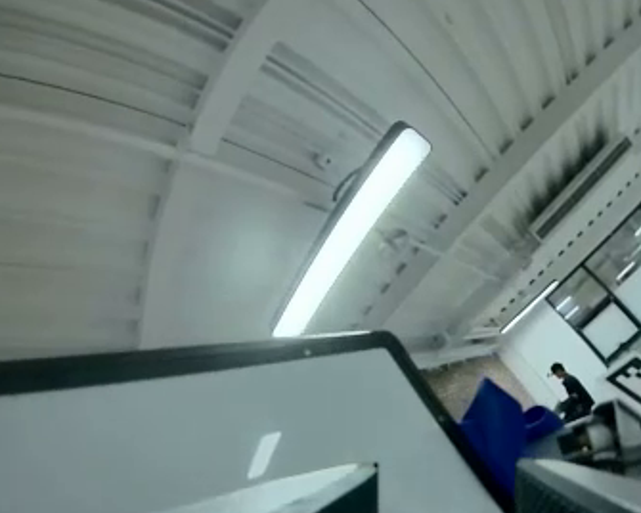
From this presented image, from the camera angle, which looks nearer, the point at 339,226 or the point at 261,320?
the point at 339,226

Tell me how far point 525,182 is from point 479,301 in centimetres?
152.1

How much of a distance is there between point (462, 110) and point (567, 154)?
4.609 ft

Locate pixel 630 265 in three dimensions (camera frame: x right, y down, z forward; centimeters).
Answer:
(475.3, -17.5, 291.4)

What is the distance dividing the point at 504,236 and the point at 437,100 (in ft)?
5.513

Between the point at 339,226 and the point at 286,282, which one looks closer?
the point at 339,226

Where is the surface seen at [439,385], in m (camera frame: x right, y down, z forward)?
(1.205, 1.373, 2.704)

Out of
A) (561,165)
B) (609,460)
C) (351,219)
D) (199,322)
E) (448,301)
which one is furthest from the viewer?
(448,301)

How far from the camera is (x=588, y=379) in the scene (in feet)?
9.593

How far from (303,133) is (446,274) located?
1.795 meters

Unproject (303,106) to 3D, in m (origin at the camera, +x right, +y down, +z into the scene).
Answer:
(-0.095, -0.600, 1.206)

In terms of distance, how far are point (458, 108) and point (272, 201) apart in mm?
1060

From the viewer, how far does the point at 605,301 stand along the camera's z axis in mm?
3094

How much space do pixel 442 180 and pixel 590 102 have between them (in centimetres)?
116.8

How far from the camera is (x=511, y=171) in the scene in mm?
1650

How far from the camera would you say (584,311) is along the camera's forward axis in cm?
333.5

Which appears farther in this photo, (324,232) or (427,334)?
(427,334)

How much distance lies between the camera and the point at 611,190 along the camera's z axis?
2.847 m

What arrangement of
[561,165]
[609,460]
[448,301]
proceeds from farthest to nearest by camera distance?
[448,301] → [561,165] → [609,460]

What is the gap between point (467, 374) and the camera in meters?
3.185

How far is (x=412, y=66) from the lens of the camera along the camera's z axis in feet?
3.973

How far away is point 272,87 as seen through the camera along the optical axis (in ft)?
3.671

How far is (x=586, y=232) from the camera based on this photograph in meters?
3.476
